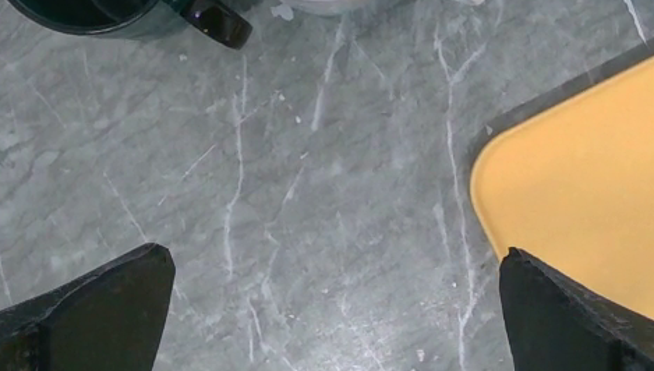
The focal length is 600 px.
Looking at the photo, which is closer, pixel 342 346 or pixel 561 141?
pixel 561 141

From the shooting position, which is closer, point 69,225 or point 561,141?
point 561,141

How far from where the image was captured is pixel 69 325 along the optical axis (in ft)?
0.326

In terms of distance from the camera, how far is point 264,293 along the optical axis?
14.64 inches

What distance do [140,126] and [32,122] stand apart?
6.4 centimetres

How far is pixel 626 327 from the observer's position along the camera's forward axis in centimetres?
9.2

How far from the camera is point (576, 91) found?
341 millimetres

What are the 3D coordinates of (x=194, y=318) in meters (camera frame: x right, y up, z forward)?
(-0.082, -0.082, 0.377)

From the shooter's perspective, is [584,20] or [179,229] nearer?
[584,20]

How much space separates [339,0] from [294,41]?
0.085 meters

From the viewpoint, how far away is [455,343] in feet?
1.218

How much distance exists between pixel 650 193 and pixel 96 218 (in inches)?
13.06

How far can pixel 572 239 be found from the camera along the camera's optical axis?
355 millimetres

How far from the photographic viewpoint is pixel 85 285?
4.44 inches

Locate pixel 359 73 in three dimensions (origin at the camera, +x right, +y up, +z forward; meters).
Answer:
(0.019, 0.064, 0.346)

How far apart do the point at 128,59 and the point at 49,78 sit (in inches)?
1.91

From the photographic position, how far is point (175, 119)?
14.04 inches

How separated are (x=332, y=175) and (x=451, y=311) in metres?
0.112

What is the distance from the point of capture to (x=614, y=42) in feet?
1.100

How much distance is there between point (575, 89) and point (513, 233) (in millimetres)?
91

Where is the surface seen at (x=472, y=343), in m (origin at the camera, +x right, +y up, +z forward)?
(0.091, -0.099, 0.371)
